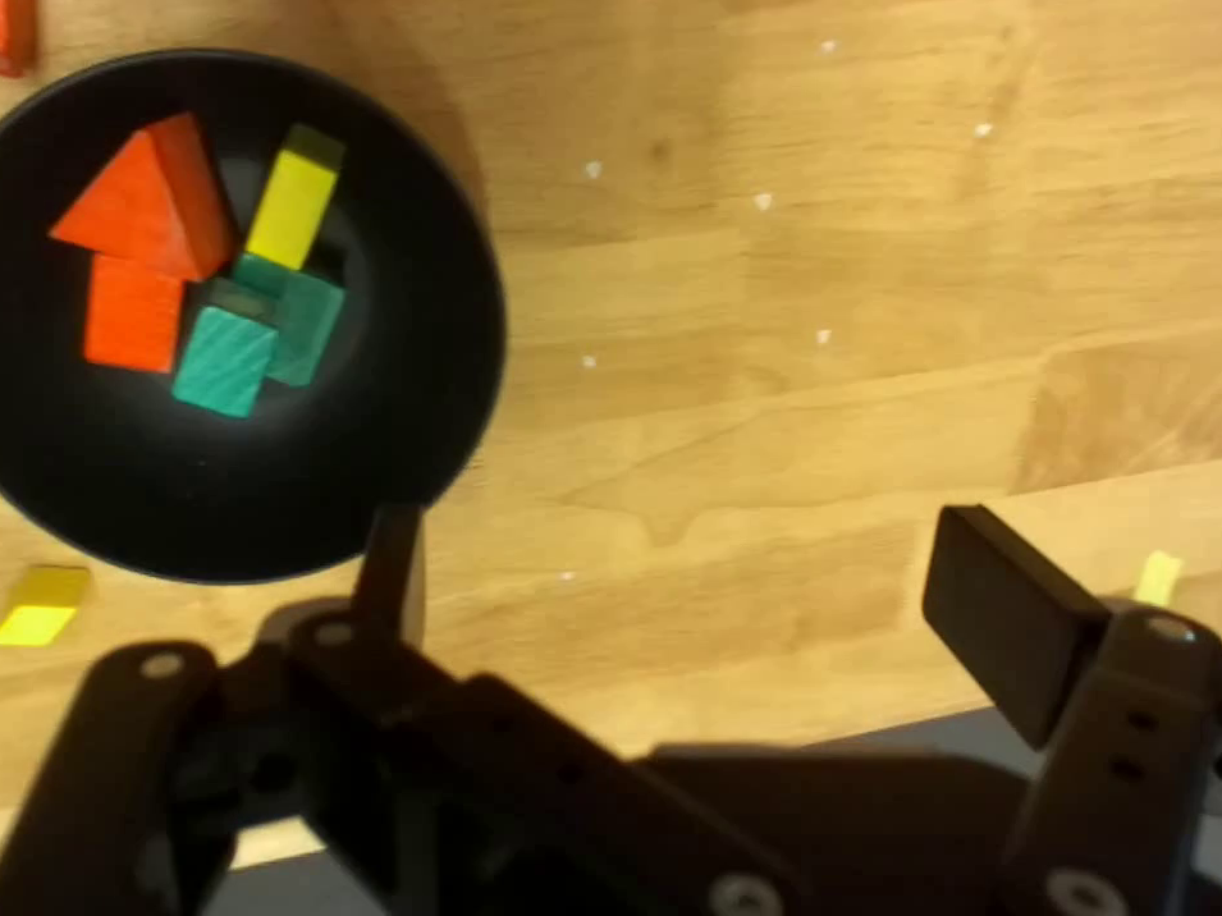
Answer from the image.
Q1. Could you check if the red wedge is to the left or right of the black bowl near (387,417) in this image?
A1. Left

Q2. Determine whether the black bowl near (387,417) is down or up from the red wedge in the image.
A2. Down

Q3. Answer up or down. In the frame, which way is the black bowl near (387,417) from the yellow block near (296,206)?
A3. Down

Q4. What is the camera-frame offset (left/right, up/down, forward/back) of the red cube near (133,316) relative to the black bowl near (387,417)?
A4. 73 mm left, then 30 mm up, then 54 mm back

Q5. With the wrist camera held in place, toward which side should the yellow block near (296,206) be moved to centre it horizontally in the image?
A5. Right

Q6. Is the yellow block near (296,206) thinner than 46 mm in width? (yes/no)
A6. Yes

